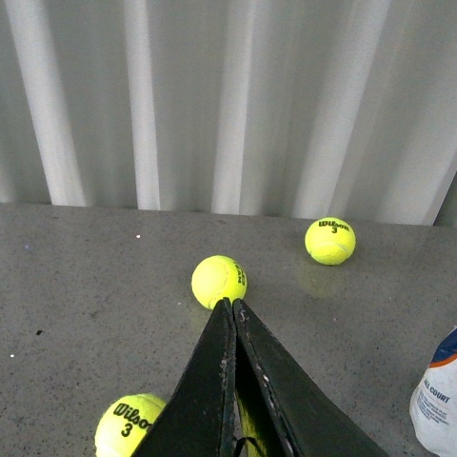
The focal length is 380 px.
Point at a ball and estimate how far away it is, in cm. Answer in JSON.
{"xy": [329, 240], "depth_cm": 52.6}
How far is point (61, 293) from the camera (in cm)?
48.7
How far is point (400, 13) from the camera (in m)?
0.48
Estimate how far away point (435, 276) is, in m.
0.55
